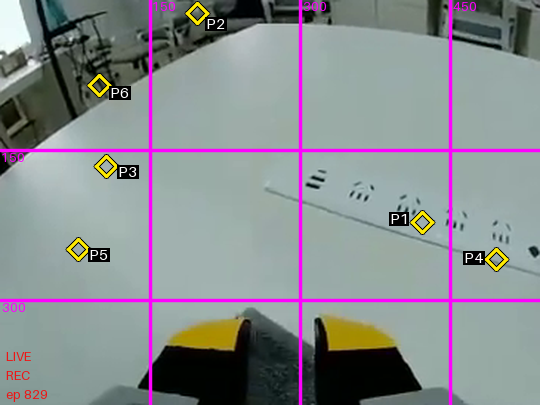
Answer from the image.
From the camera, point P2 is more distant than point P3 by 2230 millimeters.
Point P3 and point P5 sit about 137 millimeters from each other.
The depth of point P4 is 187 millimeters.
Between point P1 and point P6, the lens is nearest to point P1.
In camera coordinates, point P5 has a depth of 256 millimeters.
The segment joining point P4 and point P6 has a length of 3235 millimeters.
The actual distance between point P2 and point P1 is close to 3102 millimeters.
